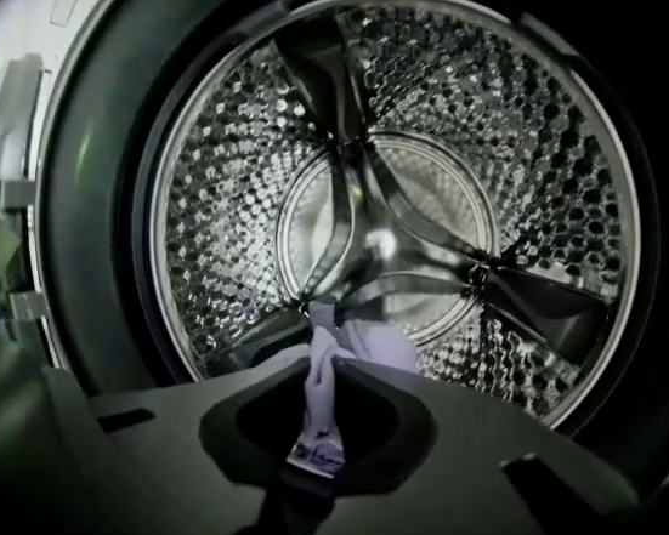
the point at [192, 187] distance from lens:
216 mm
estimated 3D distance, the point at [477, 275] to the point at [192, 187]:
580 mm
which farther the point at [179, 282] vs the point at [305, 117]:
the point at [305, 117]
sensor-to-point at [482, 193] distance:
345 mm
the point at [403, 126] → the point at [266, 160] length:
312 mm
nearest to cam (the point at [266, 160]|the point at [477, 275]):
the point at [266, 160]
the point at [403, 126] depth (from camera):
347 mm
